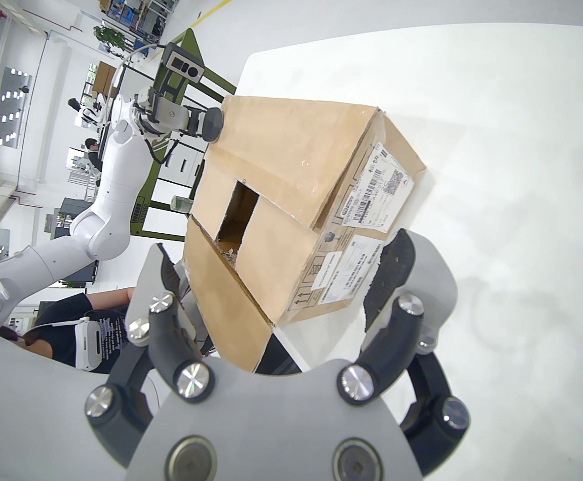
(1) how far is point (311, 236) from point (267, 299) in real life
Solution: Around 3.6 inches, point to point.
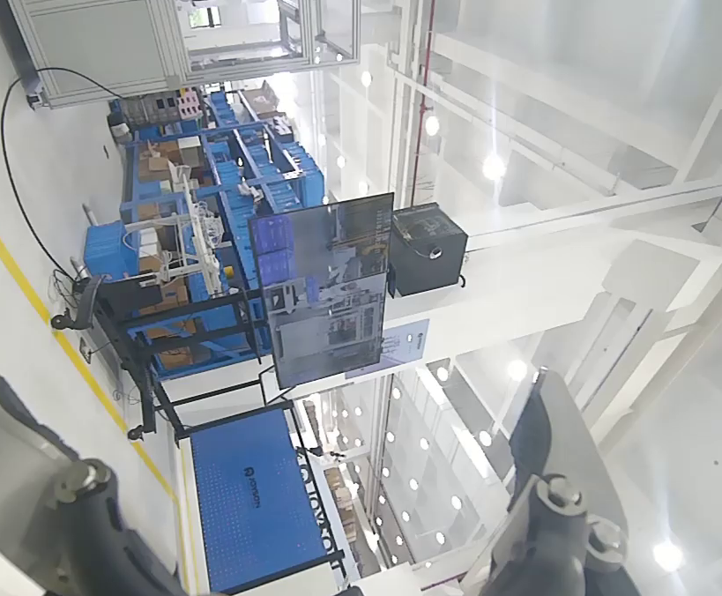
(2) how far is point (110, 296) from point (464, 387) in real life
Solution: Around 194.2 inches, point to point.
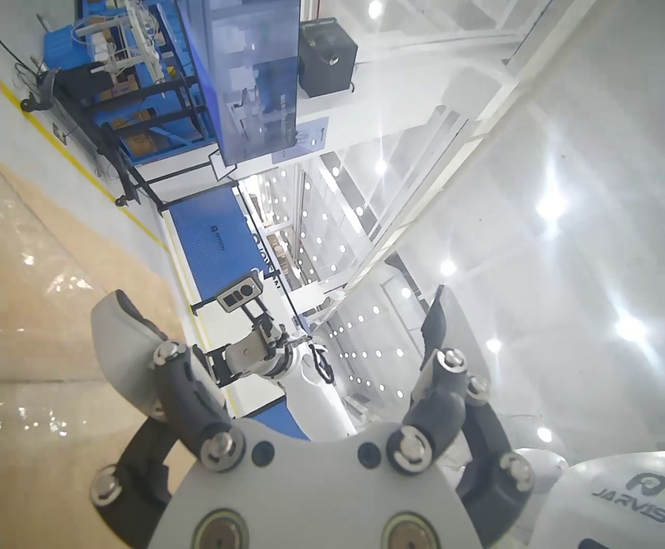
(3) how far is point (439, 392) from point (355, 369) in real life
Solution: Around 301.2 inches, point to point.
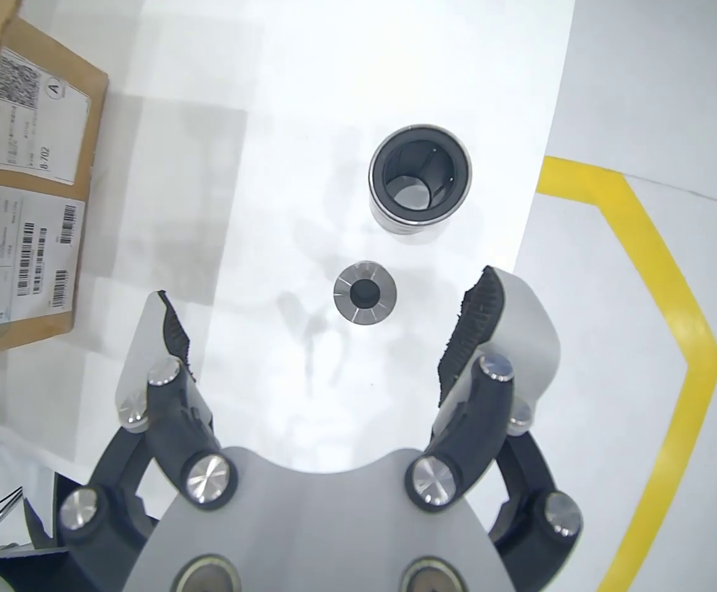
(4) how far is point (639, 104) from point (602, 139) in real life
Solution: Around 5.6 inches, point to point.
